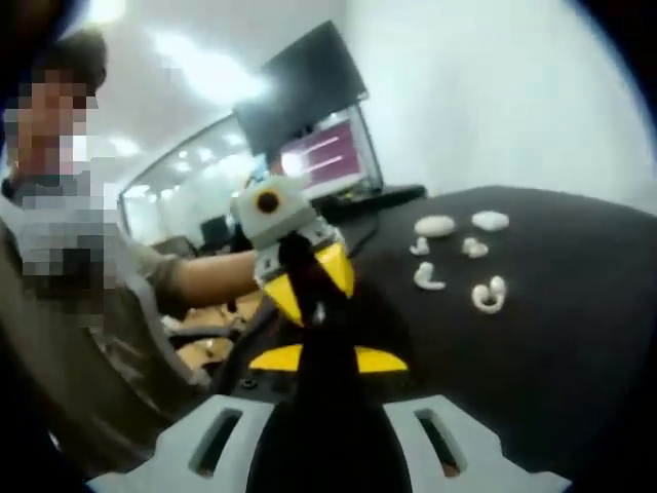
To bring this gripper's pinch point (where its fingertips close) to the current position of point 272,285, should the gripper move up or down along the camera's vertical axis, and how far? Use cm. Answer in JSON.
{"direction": "up", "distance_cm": 2.8}

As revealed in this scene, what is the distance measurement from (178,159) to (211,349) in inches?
112.60

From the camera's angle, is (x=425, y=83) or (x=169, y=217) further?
(x=169, y=217)

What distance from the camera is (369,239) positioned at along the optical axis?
15.65 inches

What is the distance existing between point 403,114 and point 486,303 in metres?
1.40

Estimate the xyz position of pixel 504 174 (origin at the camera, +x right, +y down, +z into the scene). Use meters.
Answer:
(0.579, -0.244, 0.517)

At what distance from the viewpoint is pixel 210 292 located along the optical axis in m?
0.33

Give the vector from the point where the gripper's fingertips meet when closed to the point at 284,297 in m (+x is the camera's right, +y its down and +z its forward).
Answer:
(-0.041, -0.022, 0.014)

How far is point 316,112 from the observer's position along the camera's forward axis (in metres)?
0.67

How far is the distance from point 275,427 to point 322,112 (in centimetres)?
81.1

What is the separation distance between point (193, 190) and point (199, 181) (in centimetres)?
17.5

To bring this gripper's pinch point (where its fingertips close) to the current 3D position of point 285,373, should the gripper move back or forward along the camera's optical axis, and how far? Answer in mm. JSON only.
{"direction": "back", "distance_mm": 49}

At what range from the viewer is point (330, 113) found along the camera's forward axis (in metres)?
0.65

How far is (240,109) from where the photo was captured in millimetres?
845

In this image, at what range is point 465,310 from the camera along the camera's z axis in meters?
0.13

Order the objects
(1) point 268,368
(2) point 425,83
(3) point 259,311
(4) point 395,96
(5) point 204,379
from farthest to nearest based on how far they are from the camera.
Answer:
(4) point 395,96 → (2) point 425,83 → (5) point 204,379 → (3) point 259,311 → (1) point 268,368

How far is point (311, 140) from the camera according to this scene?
2.650 feet

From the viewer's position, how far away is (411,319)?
0.15 meters

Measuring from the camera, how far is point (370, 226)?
513 mm

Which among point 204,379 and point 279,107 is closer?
point 204,379

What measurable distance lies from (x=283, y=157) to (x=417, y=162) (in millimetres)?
869

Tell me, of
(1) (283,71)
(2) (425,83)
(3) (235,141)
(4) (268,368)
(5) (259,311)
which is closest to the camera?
(4) (268,368)

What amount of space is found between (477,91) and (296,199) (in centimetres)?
73.7

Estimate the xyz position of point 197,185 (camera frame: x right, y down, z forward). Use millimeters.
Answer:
(-1942, -922, 2697)

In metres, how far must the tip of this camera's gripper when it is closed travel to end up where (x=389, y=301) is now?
0.07

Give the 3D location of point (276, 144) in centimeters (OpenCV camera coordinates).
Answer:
(-22.6, -44.4, 84.0)

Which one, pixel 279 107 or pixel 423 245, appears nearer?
pixel 423 245
